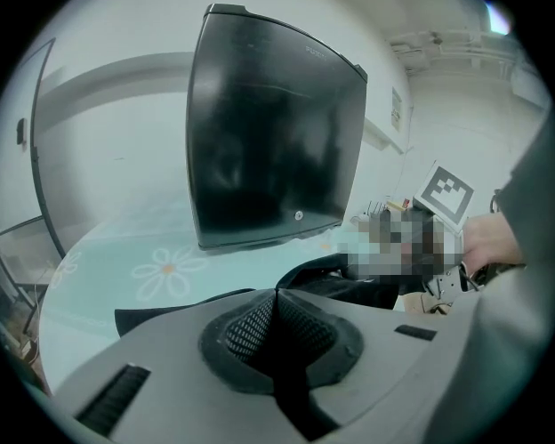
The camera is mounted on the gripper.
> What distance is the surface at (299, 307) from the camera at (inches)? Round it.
Approximately 3 in.
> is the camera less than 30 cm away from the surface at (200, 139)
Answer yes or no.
Yes
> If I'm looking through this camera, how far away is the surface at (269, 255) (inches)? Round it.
11 in or so.
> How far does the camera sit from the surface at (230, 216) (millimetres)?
The depth is 230 mm.
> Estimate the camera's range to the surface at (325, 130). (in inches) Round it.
About 9 in.
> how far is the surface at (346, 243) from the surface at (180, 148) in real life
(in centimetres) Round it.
Roughly 75 cm in a straight line.
